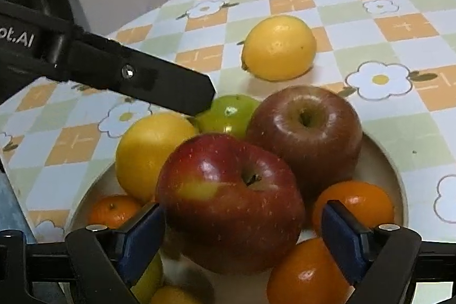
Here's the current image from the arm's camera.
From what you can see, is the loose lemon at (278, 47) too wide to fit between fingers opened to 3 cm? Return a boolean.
true
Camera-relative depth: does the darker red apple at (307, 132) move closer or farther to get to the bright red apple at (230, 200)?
closer
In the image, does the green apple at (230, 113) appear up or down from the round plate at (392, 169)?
up
